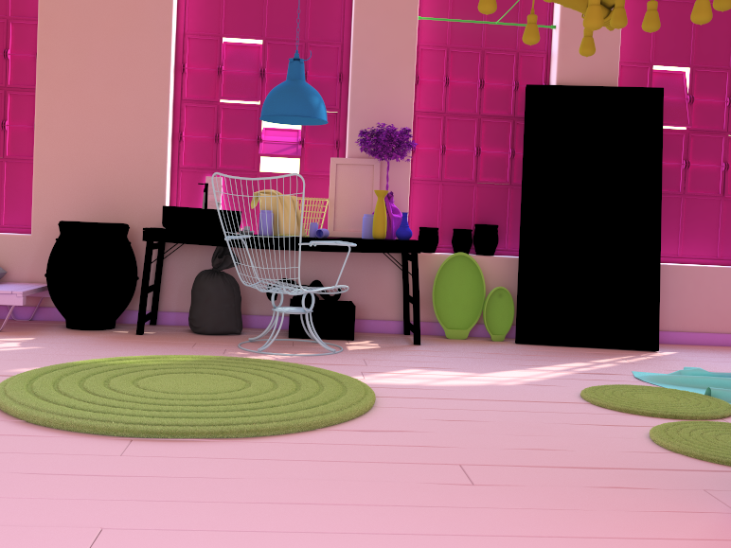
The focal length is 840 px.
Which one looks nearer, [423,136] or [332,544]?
[332,544]

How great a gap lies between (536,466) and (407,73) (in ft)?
14.9

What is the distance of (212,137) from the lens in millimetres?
7201

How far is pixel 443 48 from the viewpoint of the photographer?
734 cm

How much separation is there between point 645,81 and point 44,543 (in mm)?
6696

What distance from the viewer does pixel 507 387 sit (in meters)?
4.96

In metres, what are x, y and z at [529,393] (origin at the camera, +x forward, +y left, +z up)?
(4.80, -0.94, -0.68)

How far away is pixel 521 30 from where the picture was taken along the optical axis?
7404 millimetres

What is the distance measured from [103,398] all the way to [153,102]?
3.72 m

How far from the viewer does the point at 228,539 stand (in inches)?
94.2

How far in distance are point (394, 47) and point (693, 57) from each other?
274cm

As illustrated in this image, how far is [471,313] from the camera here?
23.5ft

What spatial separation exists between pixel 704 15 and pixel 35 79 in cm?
536

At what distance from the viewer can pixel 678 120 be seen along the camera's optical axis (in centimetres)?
749

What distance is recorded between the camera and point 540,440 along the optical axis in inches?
146

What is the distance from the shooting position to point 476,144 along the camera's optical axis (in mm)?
7418

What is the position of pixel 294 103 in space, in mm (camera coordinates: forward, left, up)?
(6199, 523, 1263)

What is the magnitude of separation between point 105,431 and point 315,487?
1055 mm

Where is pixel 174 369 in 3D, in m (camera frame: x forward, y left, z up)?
(4.70, 1.07, -0.53)

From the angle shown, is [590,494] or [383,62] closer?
[590,494]

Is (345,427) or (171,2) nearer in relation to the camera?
(345,427)

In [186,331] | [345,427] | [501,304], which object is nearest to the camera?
[345,427]

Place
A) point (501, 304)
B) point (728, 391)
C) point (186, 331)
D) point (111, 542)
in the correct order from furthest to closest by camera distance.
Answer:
point (501, 304), point (186, 331), point (728, 391), point (111, 542)
